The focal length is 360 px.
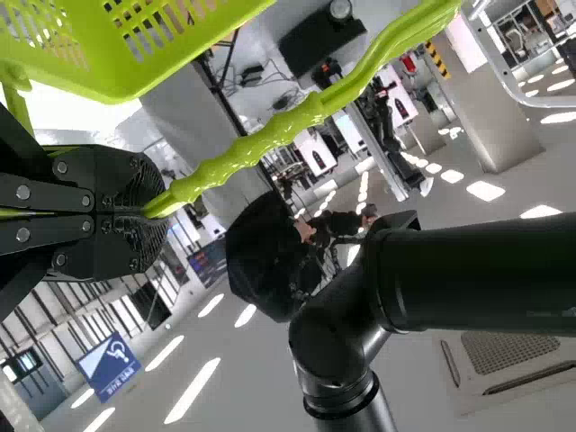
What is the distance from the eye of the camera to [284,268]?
5.693 ft

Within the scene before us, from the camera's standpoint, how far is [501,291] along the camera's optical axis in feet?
0.813

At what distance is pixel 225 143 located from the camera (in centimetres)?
171.8

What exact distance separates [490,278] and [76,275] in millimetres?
262

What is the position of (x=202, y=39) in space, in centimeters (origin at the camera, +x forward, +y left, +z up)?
(37.8, 9.2, 18.7)

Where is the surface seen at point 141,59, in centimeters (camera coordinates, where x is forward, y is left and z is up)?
(38.2, 15.9, 16.7)

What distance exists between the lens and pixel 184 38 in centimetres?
37.9

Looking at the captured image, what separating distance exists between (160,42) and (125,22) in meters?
0.039

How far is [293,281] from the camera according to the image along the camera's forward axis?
1.749m

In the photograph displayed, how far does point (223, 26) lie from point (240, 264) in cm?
144.6

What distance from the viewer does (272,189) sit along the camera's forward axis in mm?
1730

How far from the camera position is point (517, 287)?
0.242 m

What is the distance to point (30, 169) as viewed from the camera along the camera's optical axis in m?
0.153

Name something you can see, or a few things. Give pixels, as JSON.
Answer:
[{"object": "basket handle", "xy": [306, 112]}]
